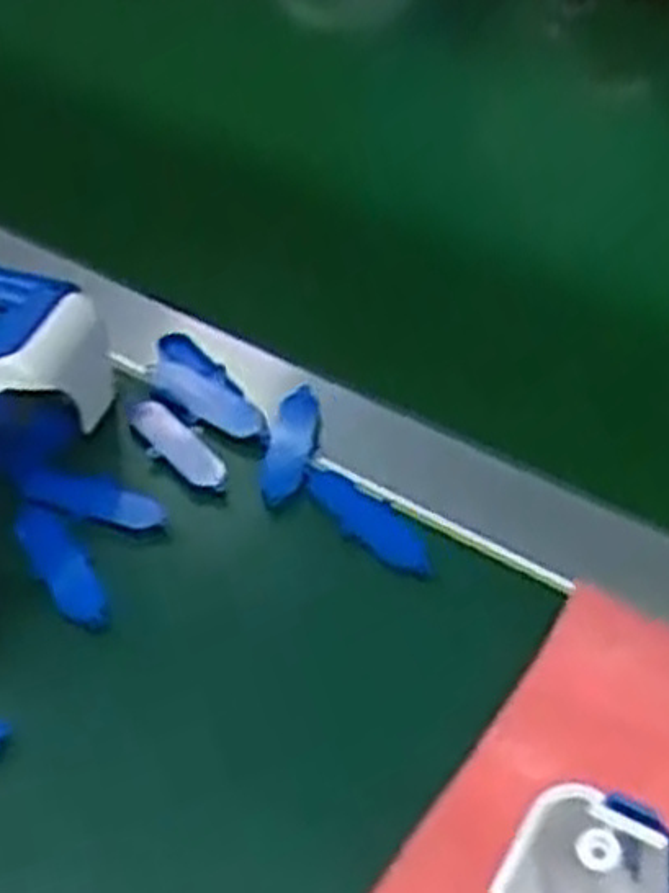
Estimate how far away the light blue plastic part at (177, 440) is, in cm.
44.2
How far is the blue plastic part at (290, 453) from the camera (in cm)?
43.5
